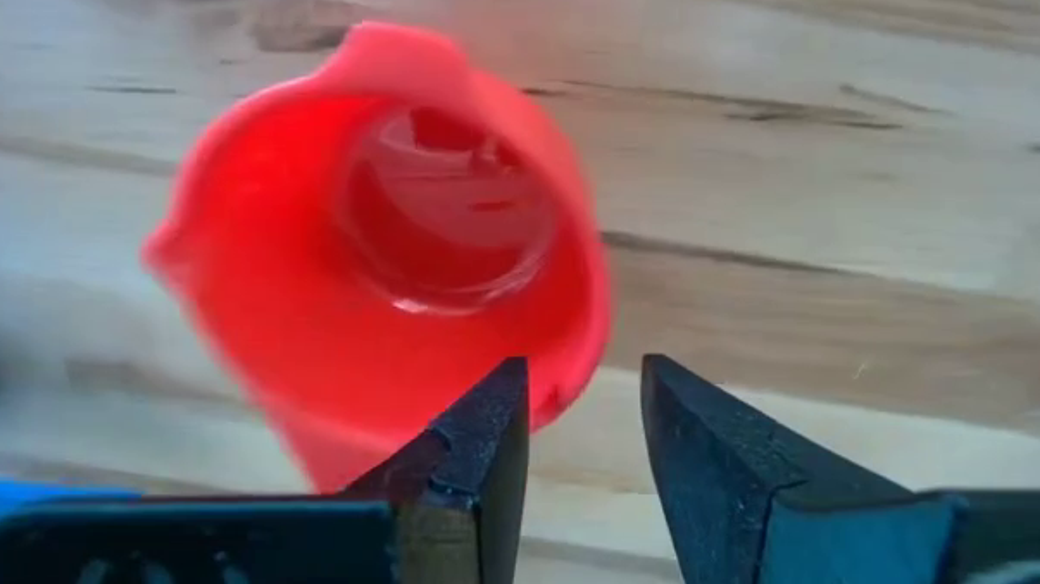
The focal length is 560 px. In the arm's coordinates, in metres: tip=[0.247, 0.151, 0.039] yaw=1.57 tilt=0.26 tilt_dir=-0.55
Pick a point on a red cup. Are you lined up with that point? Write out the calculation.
Red cup: pixel (373, 248)
Going straight down, the gripper lands at: (594, 360)
Offset right in the image ≈ -0.058 m
Offset up in the image ≈ 0.004 m
Image right, in the arm's axes = (cos(yaw), sin(yaw)) = (cos(1.57), sin(1.57)) = (0.001, 1.000)
Image up, in the arm's axes = (-sin(yaw), cos(yaw)) = (-1.000, 0.001)
Move = offset right × image right + offset up × image up = -0.058 × (0.001, 1.000) + 0.004 × (-1.000, 0.001) = (-0.004, -0.058) m
Target = tip + move = (0.247, 0.151) + (-0.004, -0.058) = (0.243, 0.093) m
Distance to move = √((-0.004)² + (-0.058)²) = 0.058 m
Lined up (within 0.02 m)? 0.058 ≥ 0.02, so no
